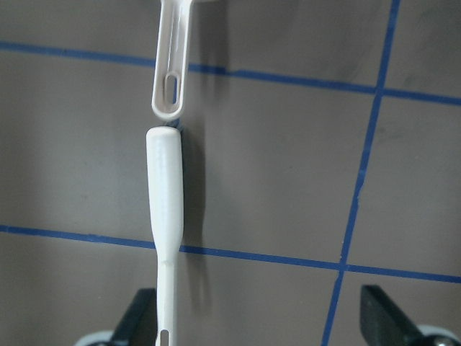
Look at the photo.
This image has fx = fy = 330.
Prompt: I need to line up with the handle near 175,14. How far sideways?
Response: left by 2.7 inches

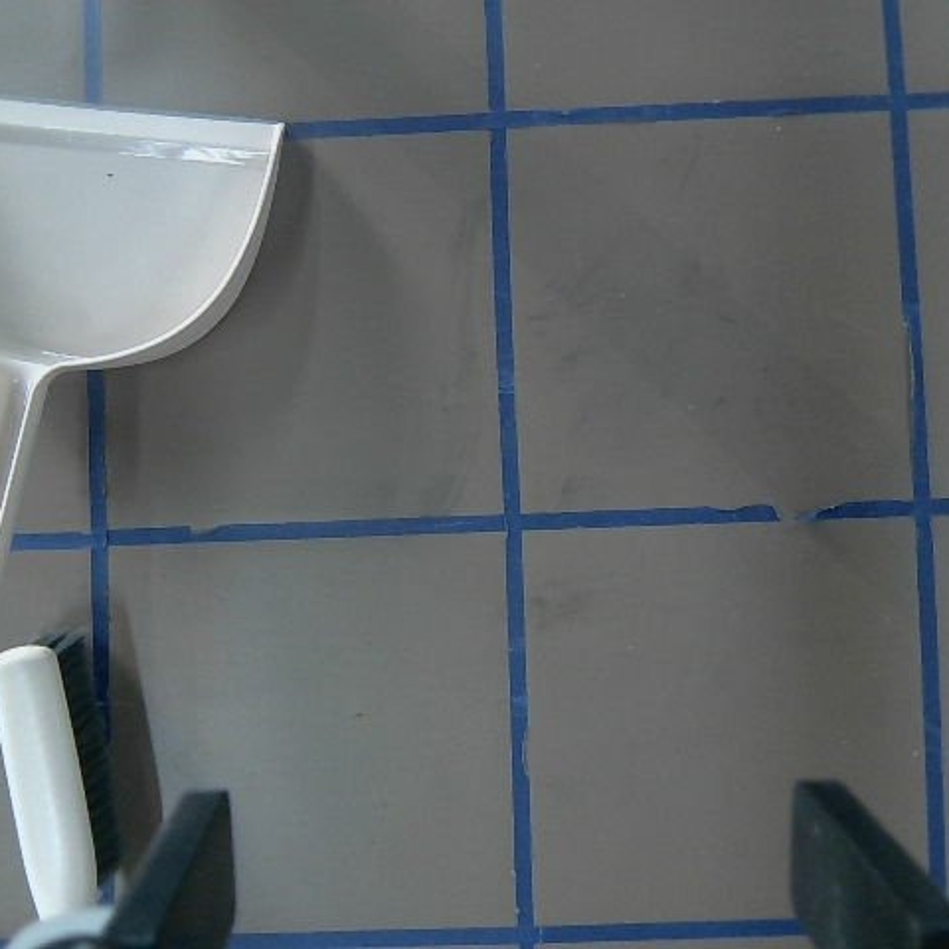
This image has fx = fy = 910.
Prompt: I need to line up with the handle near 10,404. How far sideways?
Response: left by 9.8 inches

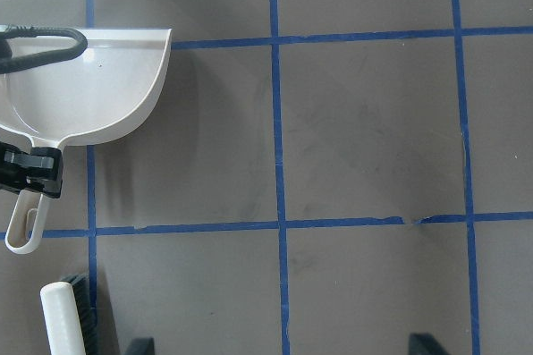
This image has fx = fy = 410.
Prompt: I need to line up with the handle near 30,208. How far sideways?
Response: left by 9.3 inches

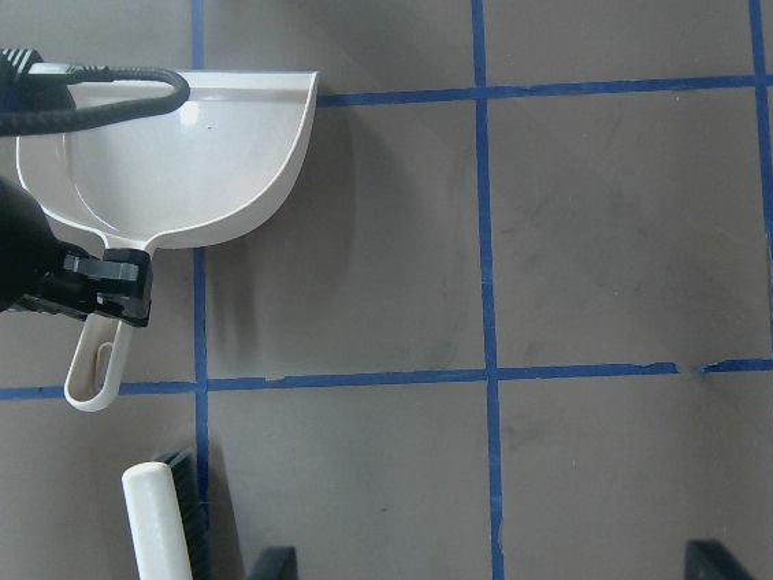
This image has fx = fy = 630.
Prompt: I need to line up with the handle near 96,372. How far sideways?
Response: left by 10.1 inches

